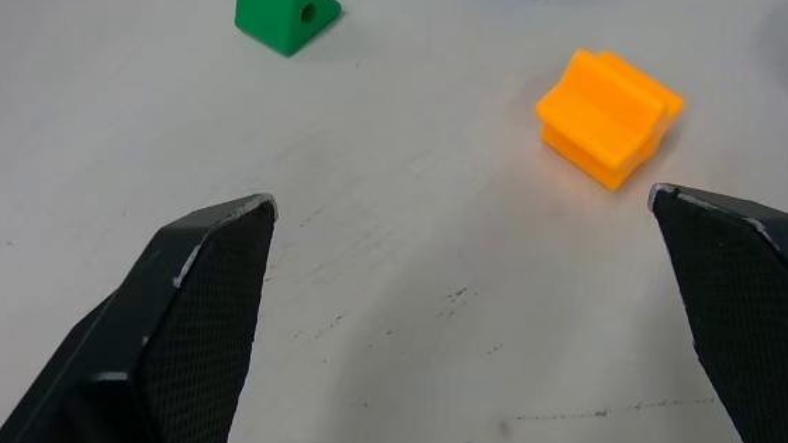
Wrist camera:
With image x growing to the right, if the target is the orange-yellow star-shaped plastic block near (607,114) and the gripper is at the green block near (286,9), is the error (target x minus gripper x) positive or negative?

positive

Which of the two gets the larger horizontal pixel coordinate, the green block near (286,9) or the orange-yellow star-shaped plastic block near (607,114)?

the orange-yellow star-shaped plastic block

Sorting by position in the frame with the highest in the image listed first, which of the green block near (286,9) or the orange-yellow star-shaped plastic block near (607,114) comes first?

the green block

